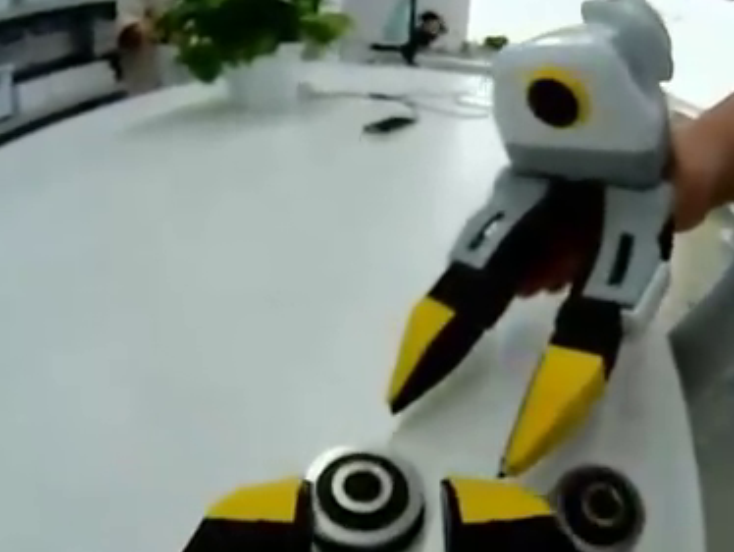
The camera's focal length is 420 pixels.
the wheel at (362, 499) observed depth: 12.2cm
